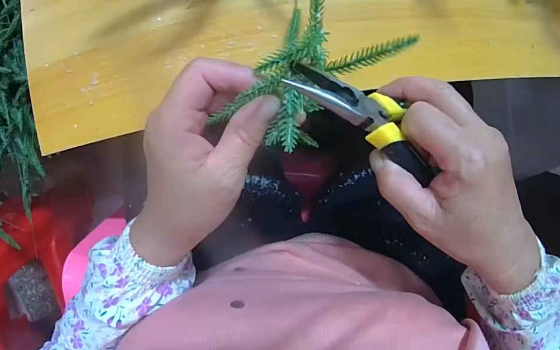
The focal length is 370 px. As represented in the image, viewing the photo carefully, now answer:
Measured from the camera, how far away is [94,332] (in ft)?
0.749

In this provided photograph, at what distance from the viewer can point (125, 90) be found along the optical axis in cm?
26.6

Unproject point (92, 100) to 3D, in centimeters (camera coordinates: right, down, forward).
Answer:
(-15.1, -6.3, 26.5)

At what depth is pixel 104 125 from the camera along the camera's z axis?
0.891ft

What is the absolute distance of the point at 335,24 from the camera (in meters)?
0.271

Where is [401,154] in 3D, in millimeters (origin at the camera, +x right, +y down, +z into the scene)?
(73, -13, 210)

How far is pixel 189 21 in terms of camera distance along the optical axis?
25.9 centimetres

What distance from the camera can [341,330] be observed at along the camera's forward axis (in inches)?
7.82

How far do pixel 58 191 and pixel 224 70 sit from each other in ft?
2.296

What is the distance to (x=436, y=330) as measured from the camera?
0.205 m

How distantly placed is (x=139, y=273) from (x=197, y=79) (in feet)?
0.423

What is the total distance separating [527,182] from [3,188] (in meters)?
1.388

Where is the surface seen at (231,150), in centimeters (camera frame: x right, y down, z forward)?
(-2.6, -1.3, 19.7)

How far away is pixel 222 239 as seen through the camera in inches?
14.17

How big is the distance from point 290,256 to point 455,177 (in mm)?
170

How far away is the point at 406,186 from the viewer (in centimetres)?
20.6
